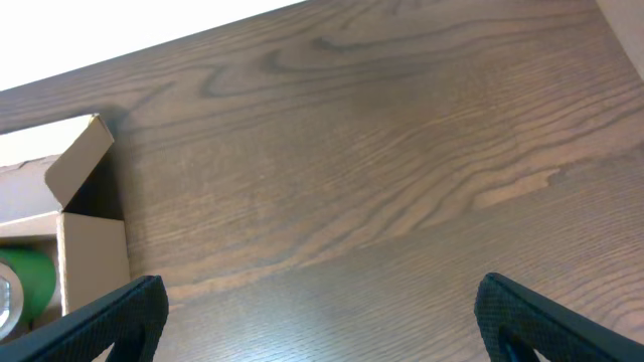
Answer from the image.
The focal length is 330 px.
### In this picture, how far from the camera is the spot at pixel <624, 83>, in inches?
Approximately 16.8 inches

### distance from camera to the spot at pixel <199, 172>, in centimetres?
Approximately 41.8 centimetres

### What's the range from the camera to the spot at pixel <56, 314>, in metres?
Approximately 0.381 metres

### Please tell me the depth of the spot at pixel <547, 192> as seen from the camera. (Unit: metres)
Approximately 0.399 metres

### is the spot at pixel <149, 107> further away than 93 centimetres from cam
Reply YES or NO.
NO

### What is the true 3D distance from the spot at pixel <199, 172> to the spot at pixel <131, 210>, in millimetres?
Approximately 98 millimetres

